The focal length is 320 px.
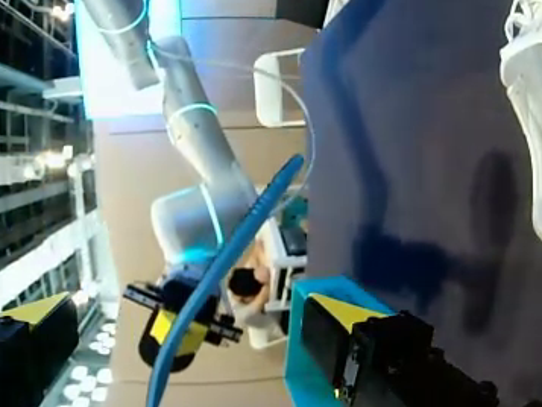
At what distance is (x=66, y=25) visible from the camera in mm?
5310

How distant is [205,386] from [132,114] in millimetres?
2089

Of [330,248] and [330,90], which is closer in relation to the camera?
[330,90]

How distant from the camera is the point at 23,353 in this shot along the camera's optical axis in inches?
2.33

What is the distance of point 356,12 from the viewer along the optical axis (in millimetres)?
604

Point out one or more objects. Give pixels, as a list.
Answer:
- insole [217,278]

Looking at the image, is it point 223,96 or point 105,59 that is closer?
point 105,59

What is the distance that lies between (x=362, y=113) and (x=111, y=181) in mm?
2058

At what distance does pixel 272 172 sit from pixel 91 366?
4.989m

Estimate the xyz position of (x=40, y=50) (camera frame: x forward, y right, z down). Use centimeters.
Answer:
(489.2, -470.0, -323.8)

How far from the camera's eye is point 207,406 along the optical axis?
2005 mm

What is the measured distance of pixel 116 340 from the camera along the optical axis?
7.497ft

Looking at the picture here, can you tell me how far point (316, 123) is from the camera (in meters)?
0.948

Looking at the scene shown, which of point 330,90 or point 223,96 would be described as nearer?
point 330,90

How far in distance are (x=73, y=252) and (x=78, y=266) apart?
441 mm

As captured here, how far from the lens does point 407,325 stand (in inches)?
3.08

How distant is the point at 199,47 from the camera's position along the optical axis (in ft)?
6.482

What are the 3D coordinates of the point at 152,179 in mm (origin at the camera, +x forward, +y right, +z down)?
(2270, -877, -172)
